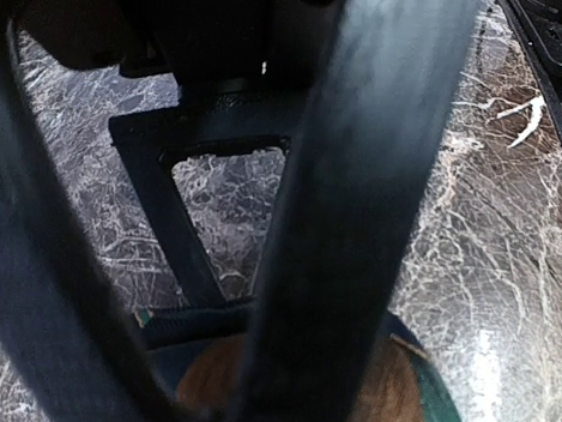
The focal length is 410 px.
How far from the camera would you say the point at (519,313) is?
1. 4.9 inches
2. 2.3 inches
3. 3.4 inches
1
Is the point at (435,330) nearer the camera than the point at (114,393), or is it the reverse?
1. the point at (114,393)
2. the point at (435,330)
1
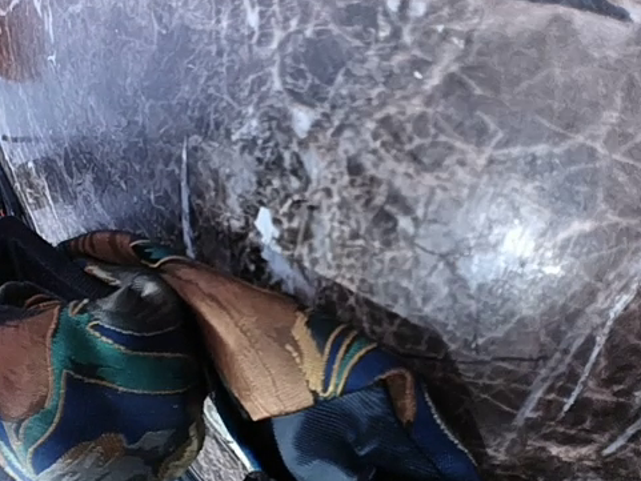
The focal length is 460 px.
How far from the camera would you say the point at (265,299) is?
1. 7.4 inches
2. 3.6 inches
2
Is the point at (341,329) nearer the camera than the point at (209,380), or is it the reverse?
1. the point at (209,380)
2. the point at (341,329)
2
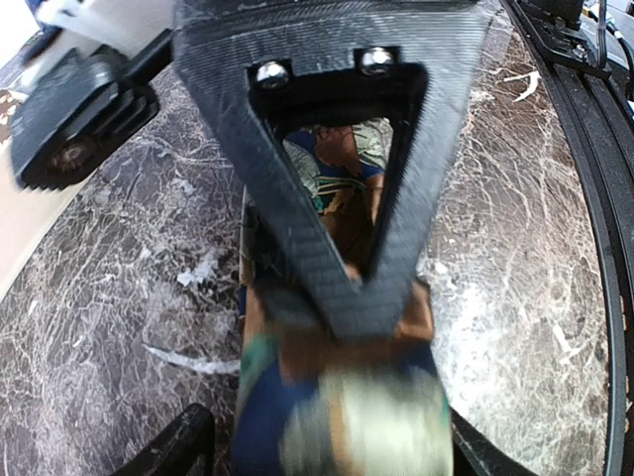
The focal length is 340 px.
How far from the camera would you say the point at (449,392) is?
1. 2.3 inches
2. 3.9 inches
2
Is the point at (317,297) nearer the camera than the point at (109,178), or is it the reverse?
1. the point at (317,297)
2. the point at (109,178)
1
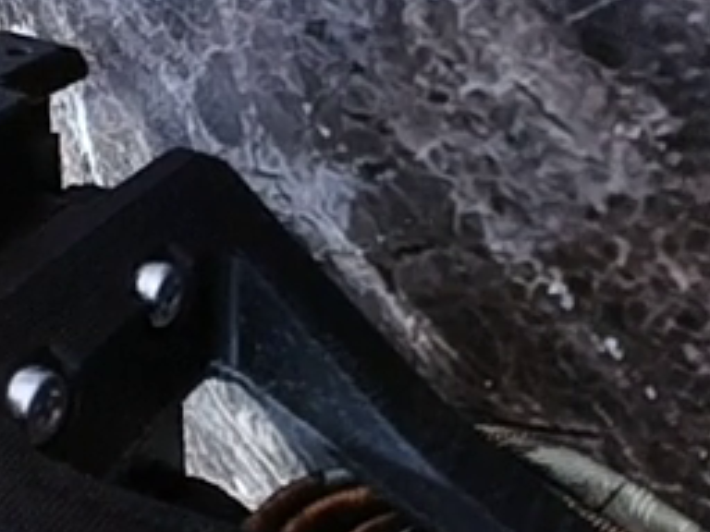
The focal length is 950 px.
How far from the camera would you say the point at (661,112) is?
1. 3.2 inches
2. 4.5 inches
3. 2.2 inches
1
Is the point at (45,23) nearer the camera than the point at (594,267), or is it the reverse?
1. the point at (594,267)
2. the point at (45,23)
1
